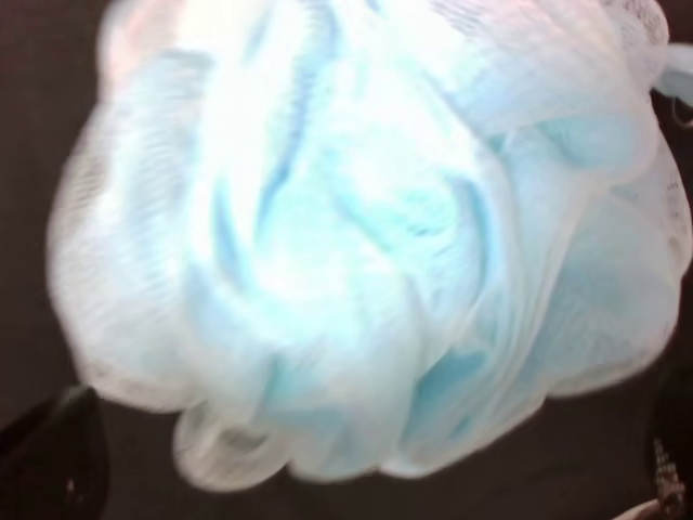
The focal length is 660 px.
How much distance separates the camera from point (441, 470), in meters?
0.252 meters.
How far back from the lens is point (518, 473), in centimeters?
I'd estimate 25.6 centimeters.
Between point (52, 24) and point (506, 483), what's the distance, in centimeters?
Close to 22.5 centimeters.
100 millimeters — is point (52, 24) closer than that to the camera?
No
